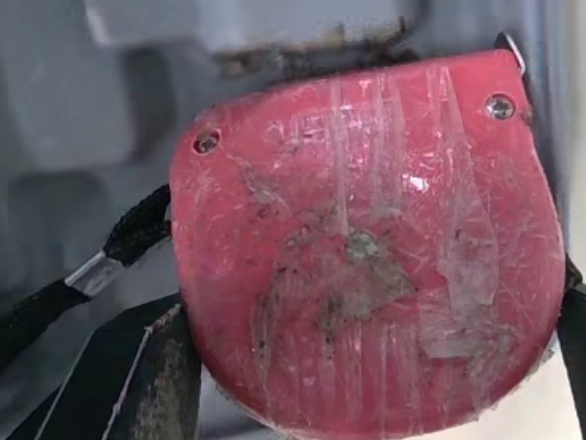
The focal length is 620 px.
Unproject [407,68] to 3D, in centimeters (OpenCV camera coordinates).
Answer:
(1.7, -2.2, 9.3)

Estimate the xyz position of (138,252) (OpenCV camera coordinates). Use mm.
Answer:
(-25, 5, 102)

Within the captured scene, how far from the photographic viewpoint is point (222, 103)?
96mm

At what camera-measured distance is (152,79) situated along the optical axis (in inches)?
3.90

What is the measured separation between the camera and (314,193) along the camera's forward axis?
8.8 cm

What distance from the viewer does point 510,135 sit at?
90mm

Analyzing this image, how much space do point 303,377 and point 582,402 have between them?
0.043 meters

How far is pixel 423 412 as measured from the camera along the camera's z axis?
0.081 meters

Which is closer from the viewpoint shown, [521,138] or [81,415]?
[81,415]

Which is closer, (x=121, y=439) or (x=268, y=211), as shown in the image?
(x=121, y=439)

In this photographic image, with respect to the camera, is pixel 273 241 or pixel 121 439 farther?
pixel 273 241

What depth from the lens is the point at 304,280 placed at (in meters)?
0.085

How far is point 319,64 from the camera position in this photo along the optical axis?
102 mm

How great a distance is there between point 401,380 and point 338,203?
0.026 m

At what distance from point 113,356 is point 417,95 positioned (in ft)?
0.181

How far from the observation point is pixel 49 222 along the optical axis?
0.330 feet

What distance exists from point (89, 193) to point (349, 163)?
0.042 m

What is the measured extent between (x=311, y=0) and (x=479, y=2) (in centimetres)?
2.7

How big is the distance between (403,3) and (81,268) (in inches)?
2.60

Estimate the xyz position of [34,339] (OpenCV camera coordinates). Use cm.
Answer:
(-4.3, 2.0, 10.3)

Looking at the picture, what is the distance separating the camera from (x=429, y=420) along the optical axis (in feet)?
0.267
